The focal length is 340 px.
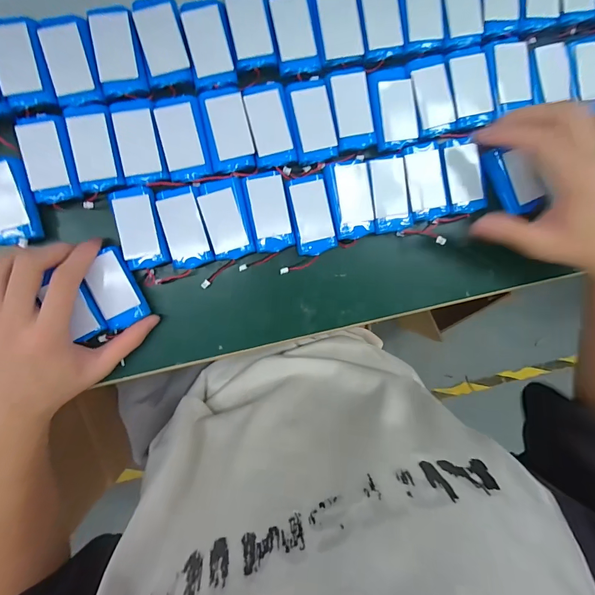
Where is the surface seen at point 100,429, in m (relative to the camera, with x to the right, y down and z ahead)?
(-0.496, 0.331, 0.872)

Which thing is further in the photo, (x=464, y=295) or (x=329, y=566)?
(x=464, y=295)

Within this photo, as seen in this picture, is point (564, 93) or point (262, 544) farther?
point (564, 93)

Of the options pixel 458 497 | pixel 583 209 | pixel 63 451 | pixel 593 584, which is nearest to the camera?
pixel 593 584

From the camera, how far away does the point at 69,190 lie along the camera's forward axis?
28.0cm

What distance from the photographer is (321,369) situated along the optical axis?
15.56 inches

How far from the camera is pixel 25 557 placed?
29.9 centimetres

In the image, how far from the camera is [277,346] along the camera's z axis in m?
0.464

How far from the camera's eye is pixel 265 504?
0.833 ft

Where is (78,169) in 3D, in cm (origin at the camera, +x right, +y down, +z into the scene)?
(-17.9, -10.5, 27.8)

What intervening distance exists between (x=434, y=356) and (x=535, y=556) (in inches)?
36.27

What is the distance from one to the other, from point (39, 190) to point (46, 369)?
14.4cm

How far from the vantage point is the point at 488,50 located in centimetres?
30.2

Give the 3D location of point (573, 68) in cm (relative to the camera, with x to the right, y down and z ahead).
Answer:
(25.3, -21.0, 30.8)

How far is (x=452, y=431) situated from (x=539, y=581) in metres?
0.126

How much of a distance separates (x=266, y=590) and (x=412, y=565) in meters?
0.083

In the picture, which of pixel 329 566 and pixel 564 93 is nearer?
pixel 329 566

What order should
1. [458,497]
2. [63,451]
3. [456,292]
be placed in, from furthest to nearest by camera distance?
[63,451] > [456,292] > [458,497]

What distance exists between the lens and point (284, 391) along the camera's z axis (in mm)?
374

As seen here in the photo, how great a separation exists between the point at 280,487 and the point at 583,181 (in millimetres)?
337

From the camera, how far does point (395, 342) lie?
3.370 feet

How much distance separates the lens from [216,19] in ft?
0.900

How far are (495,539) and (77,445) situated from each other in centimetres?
94.3
